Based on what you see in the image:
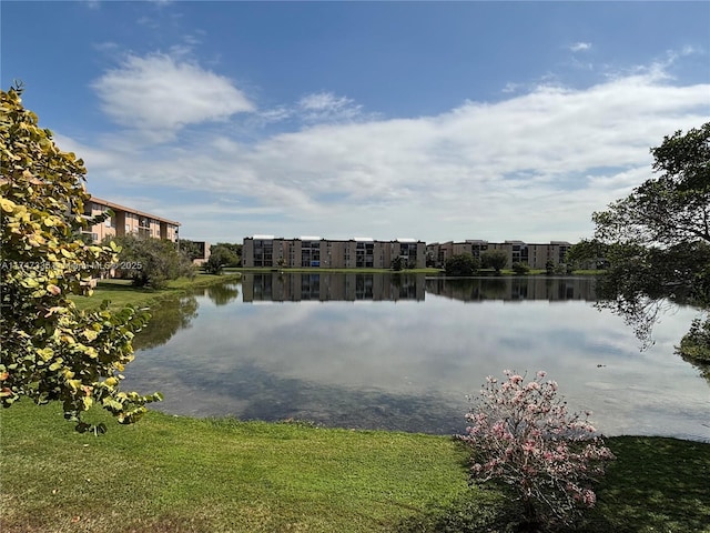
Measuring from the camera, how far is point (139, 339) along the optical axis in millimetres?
25109

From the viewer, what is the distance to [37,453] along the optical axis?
27.9 feet

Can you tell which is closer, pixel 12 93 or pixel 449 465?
pixel 12 93

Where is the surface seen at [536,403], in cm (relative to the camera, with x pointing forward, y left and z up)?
(666, -270, -204)

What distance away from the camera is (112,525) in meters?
6.30

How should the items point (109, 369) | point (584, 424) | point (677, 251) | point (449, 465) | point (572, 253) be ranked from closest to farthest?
1. point (109, 369)
2. point (584, 424)
3. point (449, 465)
4. point (677, 251)
5. point (572, 253)

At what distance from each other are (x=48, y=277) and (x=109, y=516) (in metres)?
5.00

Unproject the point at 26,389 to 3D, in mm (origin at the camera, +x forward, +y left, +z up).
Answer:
(3188, 2344, -874)

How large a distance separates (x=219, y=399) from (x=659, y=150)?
50.9 feet

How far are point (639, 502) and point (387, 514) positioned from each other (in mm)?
4511

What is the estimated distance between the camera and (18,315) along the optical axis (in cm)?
339

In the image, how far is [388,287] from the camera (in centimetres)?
7894

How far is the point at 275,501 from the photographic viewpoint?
23.7ft

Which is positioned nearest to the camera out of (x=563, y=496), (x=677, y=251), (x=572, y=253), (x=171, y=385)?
(x=563, y=496)

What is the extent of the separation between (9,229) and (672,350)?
32.7m

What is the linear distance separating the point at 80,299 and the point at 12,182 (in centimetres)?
3729

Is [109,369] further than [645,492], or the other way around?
[645,492]

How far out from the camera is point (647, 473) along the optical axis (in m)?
9.22

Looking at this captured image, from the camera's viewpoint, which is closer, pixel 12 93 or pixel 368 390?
pixel 12 93

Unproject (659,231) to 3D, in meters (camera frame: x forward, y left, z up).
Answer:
(11.72, -7.98, 0.92)

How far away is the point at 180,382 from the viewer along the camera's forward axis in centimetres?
1728

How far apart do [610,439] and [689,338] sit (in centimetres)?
371

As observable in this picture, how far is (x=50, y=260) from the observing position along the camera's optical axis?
123 inches
